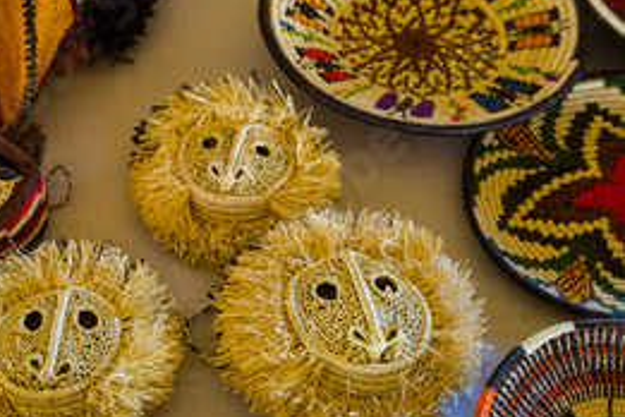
The distance from the camera to the small woven straw mask at <348, 327> is 63 centimetres.
The colorful woven basket at <425, 20> appears at a camera distance of 85 centimetres.
